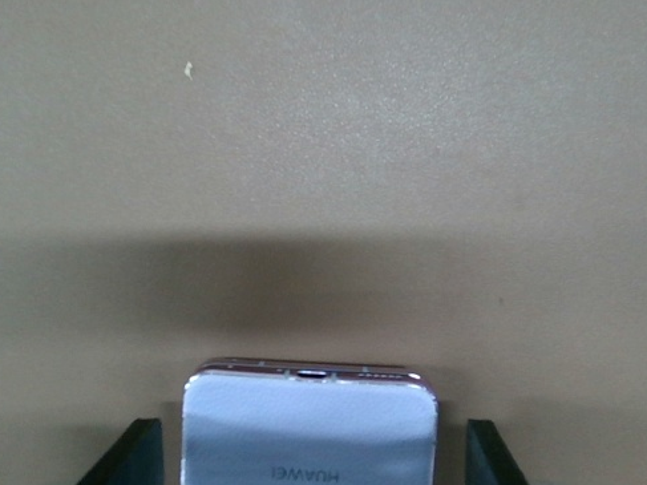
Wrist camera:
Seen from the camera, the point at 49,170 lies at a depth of 16 cm.
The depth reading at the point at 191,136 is 16 cm.
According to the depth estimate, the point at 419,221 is 16 cm from the camera.
